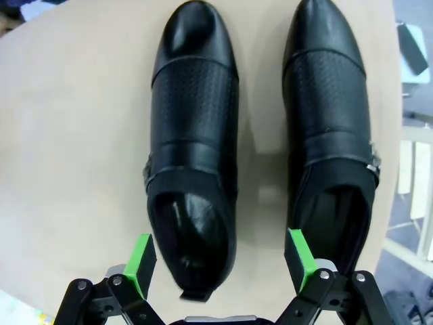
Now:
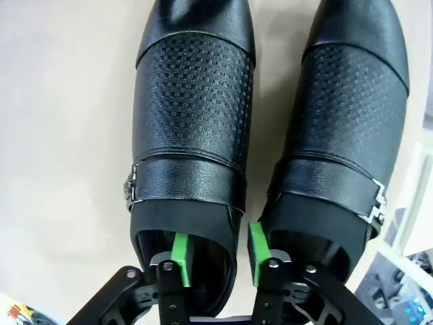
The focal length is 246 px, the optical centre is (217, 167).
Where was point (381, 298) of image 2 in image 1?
[417, 316]
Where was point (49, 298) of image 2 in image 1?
hidden
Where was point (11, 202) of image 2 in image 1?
[46, 215]
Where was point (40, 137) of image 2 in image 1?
[74, 155]
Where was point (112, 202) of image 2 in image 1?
[134, 207]
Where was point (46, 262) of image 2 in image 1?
[75, 271]
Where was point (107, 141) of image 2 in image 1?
[128, 154]
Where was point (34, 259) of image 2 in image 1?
[64, 270]
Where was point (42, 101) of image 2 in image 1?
[75, 125]
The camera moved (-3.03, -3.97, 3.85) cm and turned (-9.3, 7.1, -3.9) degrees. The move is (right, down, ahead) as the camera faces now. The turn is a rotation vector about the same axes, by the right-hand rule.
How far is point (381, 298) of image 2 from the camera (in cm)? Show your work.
Same point in image 1: (417, 316)
Lens distortion: too large to triangulate
Depth by eye ≈ 144.2 cm
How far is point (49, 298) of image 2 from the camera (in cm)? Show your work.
Same point in image 1: hidden, so can't triangulate
Depth by eye ≈ 32.4 cm
